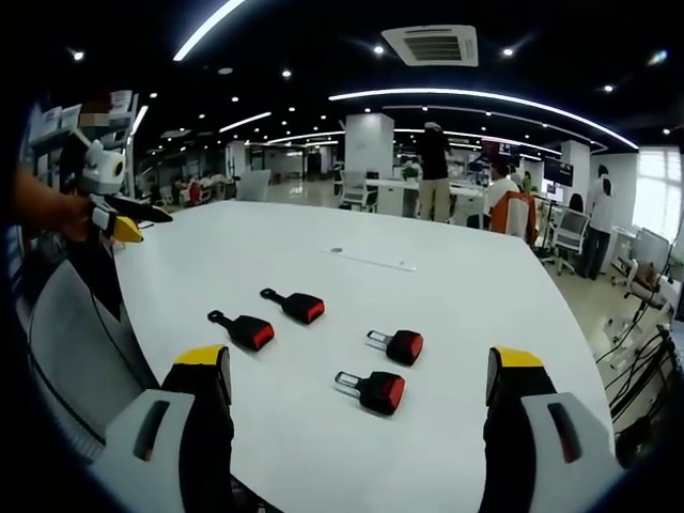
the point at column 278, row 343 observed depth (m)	0.336
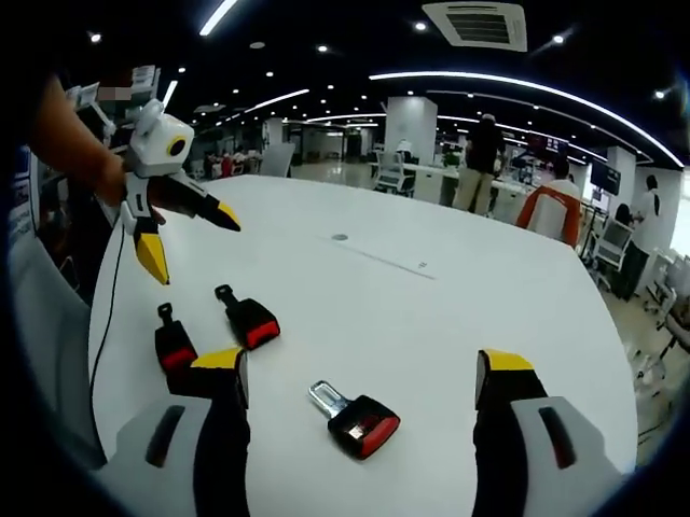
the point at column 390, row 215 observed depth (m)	0.790
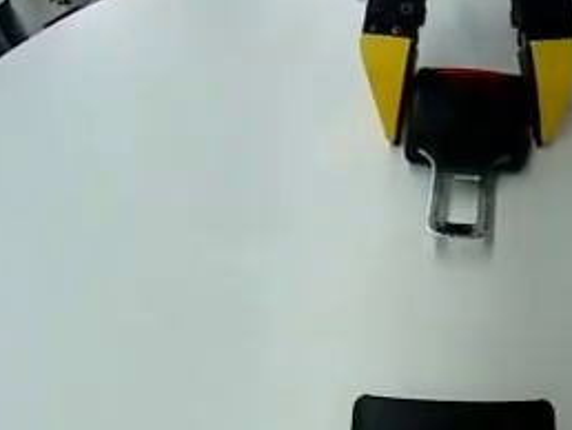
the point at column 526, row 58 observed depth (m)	0.173
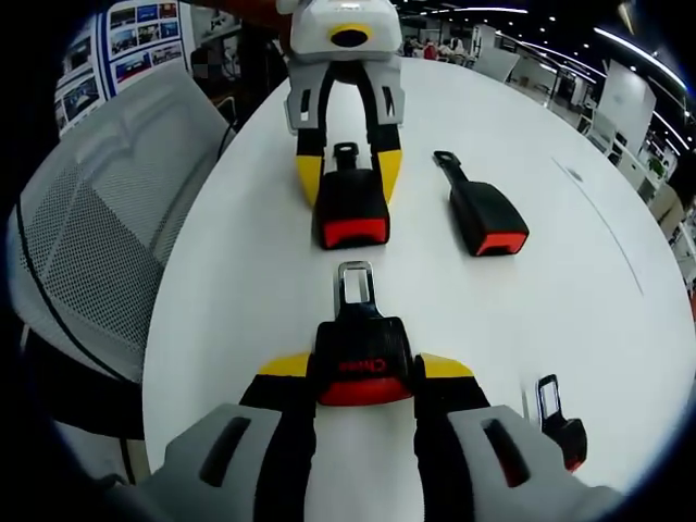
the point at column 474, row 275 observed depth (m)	0.160
